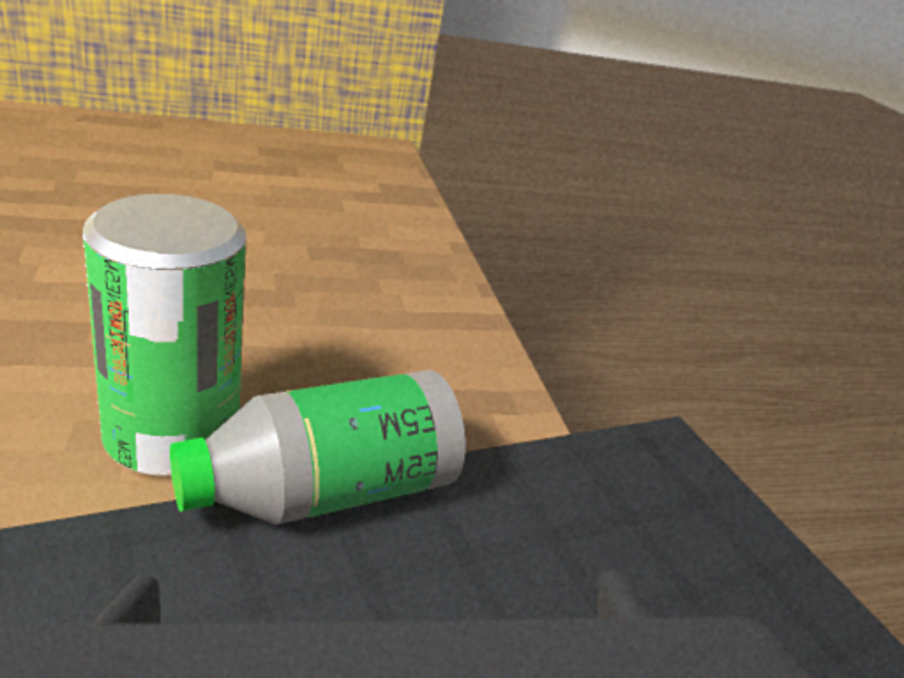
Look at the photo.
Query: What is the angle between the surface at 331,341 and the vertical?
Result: 90 degrees
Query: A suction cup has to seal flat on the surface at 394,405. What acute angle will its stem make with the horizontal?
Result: 73 degrees
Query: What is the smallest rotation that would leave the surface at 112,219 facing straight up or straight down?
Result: 0 degrees
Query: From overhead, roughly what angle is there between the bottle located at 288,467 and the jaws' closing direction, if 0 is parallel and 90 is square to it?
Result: 26 degrees
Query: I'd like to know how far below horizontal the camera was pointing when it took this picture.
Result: 32 degrees
